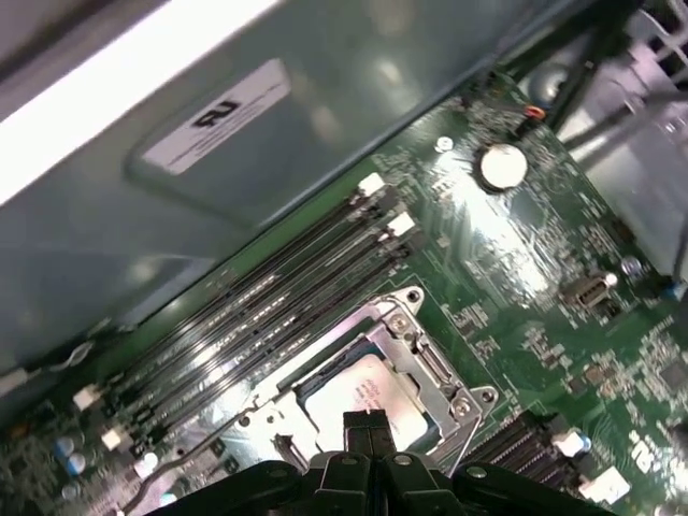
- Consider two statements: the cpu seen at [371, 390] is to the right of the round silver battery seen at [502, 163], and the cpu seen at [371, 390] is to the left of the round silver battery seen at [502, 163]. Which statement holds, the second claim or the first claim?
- The second claim.
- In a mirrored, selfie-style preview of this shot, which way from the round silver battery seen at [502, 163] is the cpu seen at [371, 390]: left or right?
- Right.
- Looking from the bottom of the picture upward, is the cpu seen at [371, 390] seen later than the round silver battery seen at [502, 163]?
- No.
